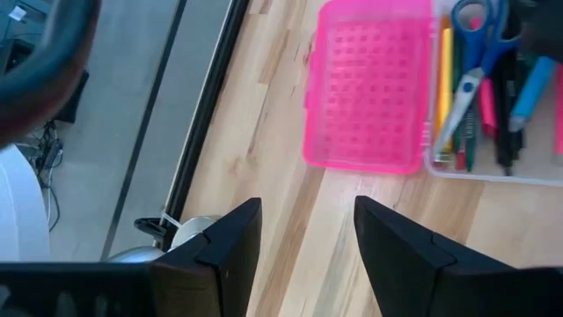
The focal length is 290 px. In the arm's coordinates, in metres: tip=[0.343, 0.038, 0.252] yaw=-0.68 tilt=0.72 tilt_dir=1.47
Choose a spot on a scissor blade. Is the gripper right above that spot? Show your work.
Scissor blade: pixel (471, 78)
Where the gripper would land: (389, 223)
Error right in the picture: about 0.098 m
Error up in the picture: about 0.142 m
Picture right, in the arm's axes = (cos(yaw), sin(yaw)) = (cos(-0.68), sin(-0.68)) = (0.778, -0.629)
Picture up, in the arm's axes = (-sin(yaw), cos(yaw)) = (0.629, 0.778)
Move = error right * picture right + error up * picture up = 0.098 * (0.778, -0.629) + 0.142 * (0.629, 0.778) = (0.166, 0.049) m
New position = tip + move = (0.343, 0.038) + (0.166, 0.049) = (0.509, 0.087) m
Length of the move = sqrt(0.166^2 + 0.049^2) = 0.173 m
Lined up (within 0.02 m)? 0.173 >= 0.02, so no
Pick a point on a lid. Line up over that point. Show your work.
Lid: pixel (368, 84)
Where the gripper would land: (389, 223)
Error right in the picture: about -0.007 m
Error up in the picture: about 0.171 m
Picture right, in the arm's axes = (cos(yaw), sin(yaw)) = (cos(-0.68), sin(-0.68)) = (0.778, -0.629)
Picture up, in the arm's axes = (-sin(yaw), cos(yaw)) = (0.629, 0.778)
Move = error right * picture right + error up * picture up = -0.007 * (0.778, -0.629) + 0.171 * (0.629, 0.778) = (0.102, 0.137) m
New position = tip + move = (0.343, 0.038) + (0.102, 0.137) = (0.445, 0.175) m
Length of the move = sqrt(0.102^2 + 0.137^2) = 0.171 m
Already lined up (within 0.02 m)? 0.171 >= 0.02, so no
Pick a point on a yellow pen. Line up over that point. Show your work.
Yellow pen: pixel (446, 51)
Where the gripper would land: (389, 223)
Error right in the picture: about 0.080 m
Error up in the picture: about 0.181 m
Picture right, in the arm's axes = (cos(yaw), sin(yaw)) = (cos(-0.68), sin(-0.68)) = (0.778, -0.629)
Picture up, in the arm's axes = (-sin(yaw), cos(yaw)) = (0.629, 0.778)
Move = error right * picture right + error up * picture up = 0.080 * (0.778, -0.629) + 0.181 * (0.629, 0.778) = (0.176, 0.090) m
New position = tip + move = (0.343, 0.038) + (0.176, 0.090) = (0.519, 0.128) m
Length of the move = sqrt(0.176^2 + 0.090^2) = 0.198 m
Already lined up (within 0.02 m)? 0.198 >= 0.02, so no
